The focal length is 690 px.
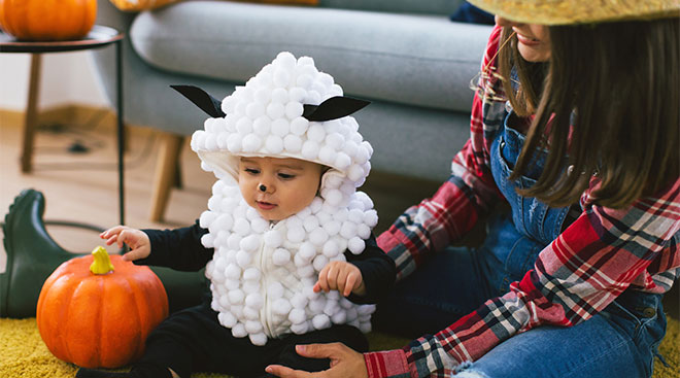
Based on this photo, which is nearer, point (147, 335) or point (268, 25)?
point (147, 335)

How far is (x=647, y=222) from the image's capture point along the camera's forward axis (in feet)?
2.78

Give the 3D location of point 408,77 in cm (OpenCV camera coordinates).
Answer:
(14, -22, 137)

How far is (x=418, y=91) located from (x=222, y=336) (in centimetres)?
63

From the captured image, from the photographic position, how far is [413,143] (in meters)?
1.44

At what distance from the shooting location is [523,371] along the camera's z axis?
864mm

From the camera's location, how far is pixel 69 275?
1.06 m

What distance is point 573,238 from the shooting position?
2.95 feet

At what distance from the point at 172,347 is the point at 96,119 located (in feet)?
6.35

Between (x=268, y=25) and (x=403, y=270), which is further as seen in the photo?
(x=268, y=25)

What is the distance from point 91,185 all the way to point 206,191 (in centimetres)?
34

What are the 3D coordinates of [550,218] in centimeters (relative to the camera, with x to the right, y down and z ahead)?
(31, 4, 101)

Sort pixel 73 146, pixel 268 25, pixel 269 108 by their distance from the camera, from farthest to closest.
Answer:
pixel 73 146, pixel 268 25, pixel 269 108

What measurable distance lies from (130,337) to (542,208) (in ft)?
2.12

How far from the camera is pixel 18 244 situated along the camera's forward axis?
4.03 feet

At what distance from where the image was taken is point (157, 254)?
1046 mm

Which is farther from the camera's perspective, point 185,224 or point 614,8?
point 185,224

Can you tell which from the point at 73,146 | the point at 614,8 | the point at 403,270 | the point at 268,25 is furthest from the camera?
the point at 73,146

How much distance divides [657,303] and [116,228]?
0.79 m

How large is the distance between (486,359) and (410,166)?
64 cm

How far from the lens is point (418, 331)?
121 cm

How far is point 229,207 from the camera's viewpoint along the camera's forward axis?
3.35ft

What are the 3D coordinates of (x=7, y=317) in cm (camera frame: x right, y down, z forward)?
(-59, 23, 122)
